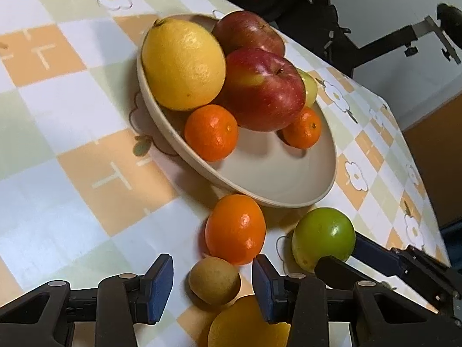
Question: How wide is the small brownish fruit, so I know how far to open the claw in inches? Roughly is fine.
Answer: 1

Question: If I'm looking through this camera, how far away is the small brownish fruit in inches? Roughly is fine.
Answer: 6

